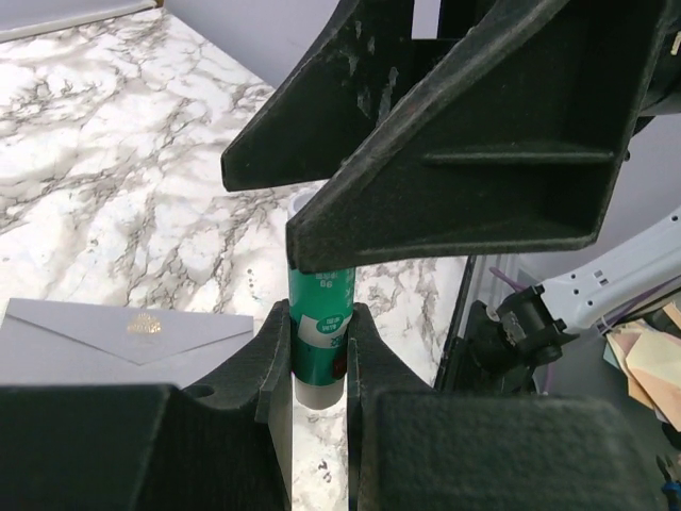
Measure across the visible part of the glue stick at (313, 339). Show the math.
True size ≈ 1.4 cm
Edges: (292, 339), (346, 339)
Size in the image = 346 - 292 = 54 px
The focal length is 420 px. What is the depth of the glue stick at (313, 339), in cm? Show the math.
Distance from the camera = focal length * true size / size in the image = 420 * 1.4 / 54 = 10.9 cm
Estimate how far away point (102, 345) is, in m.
0.379
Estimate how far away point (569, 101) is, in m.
0.104
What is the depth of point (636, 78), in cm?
9.3
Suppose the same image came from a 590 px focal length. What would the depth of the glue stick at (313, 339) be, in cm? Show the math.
Distance from the camera = focal length * true size / size in the image = 590 * 1.4 / 54 = 15.3 cm
